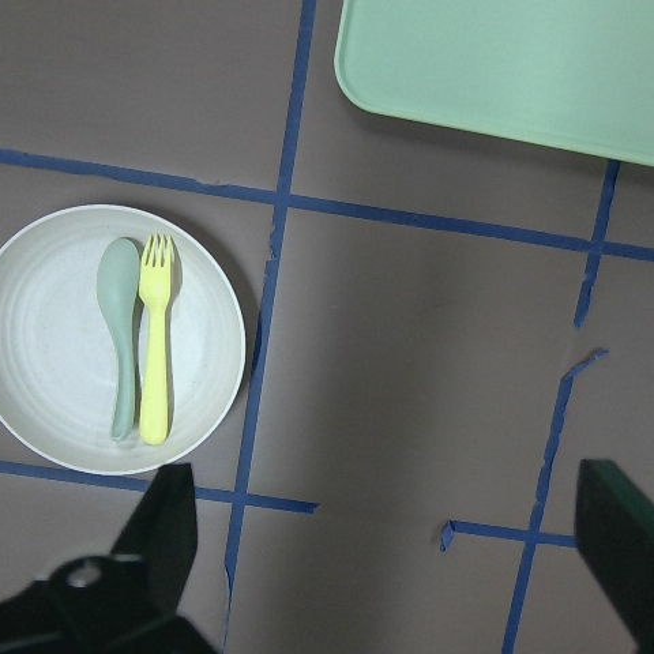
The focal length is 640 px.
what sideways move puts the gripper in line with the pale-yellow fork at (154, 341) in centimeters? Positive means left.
15.4
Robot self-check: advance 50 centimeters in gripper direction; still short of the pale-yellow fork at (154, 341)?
no
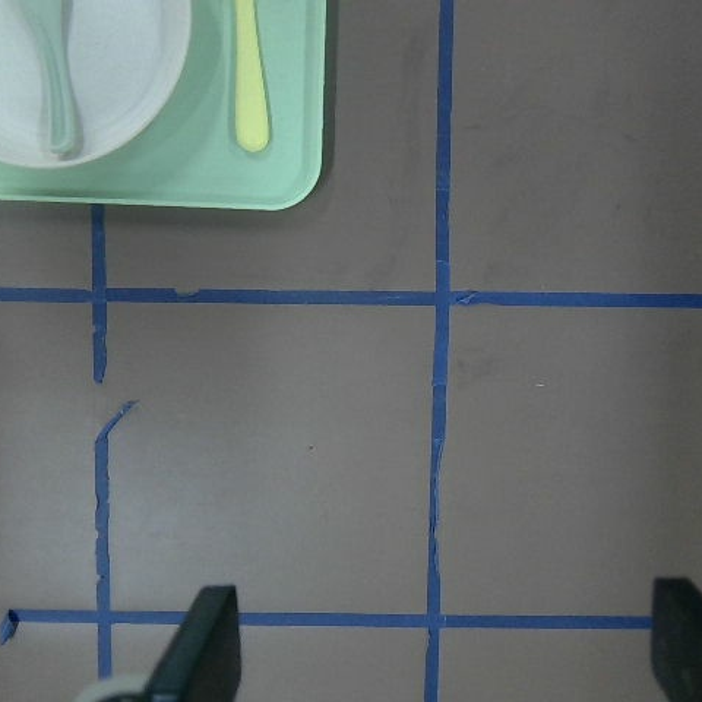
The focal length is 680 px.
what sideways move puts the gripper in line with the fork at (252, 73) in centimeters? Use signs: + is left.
11.1
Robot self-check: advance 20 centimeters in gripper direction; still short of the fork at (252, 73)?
yes
